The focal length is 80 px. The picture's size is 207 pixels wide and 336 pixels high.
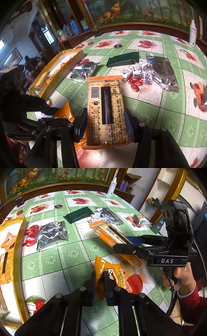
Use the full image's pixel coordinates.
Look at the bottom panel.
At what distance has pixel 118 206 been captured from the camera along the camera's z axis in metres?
0.396

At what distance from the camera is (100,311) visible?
11.2 centimetres

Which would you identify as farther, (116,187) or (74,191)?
(116,187)

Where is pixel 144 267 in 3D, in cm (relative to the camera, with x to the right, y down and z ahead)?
(12.4, 4.1, 19.0)

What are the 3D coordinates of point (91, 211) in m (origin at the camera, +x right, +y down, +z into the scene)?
(-0.028, -0.141, 0.244)

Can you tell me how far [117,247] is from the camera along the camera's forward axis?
14.1cm

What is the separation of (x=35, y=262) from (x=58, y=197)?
38.7 centimetres

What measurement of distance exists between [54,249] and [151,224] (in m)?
0.492

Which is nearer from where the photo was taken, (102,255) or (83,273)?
(83,273)

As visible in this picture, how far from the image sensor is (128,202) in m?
1.342

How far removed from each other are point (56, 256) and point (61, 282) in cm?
5.6

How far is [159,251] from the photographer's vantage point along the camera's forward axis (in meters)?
0.099

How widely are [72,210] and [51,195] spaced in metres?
0.291

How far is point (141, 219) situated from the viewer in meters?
0.290

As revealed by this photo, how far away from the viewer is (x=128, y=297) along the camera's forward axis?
6.3 centimetres

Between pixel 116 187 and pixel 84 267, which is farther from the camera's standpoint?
pixel 116 187

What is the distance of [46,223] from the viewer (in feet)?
0.633
